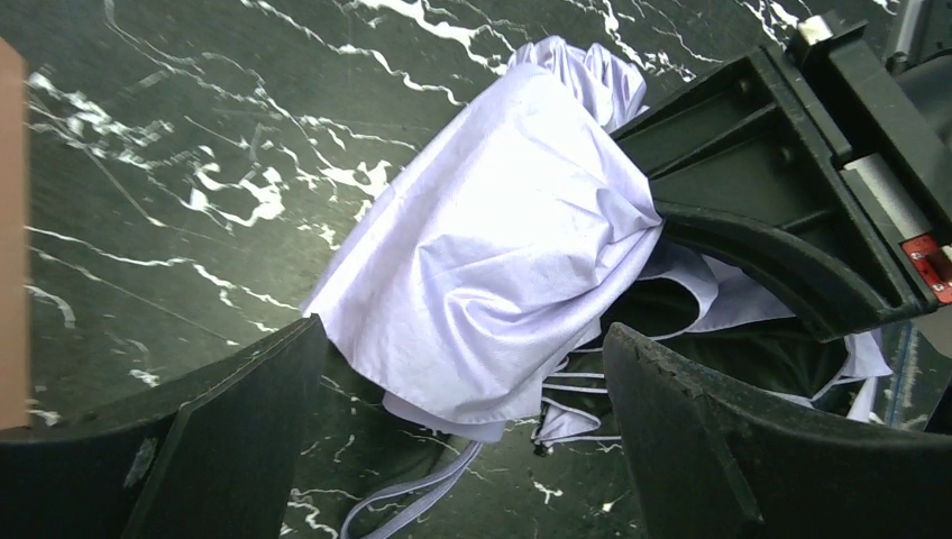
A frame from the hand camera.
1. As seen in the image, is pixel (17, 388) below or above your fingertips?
below
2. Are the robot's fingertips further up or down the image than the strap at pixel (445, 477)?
up
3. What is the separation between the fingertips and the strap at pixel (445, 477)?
roughly 103 millimetres
